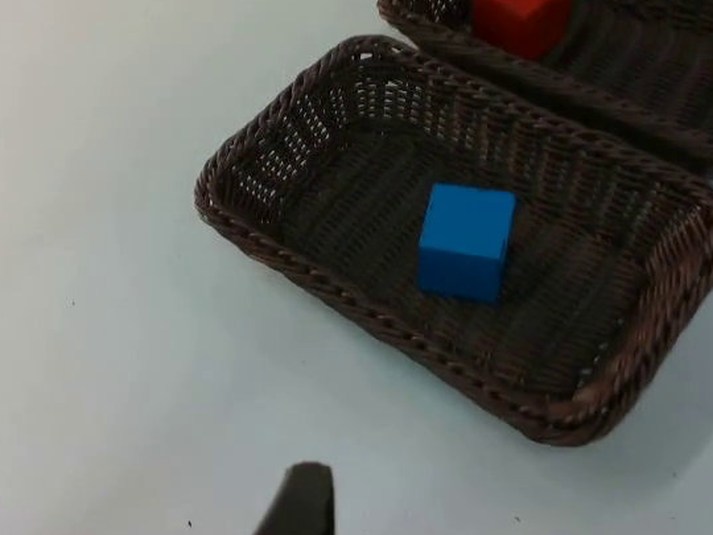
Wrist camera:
Distance of pixel (303, 186) from the lens in millimetres?

564 mm

Of pixel (174, 17) and pixel (337, 58), which sits deeper in the scene?

pixel (174, 17)

Pixel (221, 44) closer than pixel (520, 65)? True or false?

false

What depth would a depth sensor at the camera report for pixel (487, 280) in millimetres?

481 mm

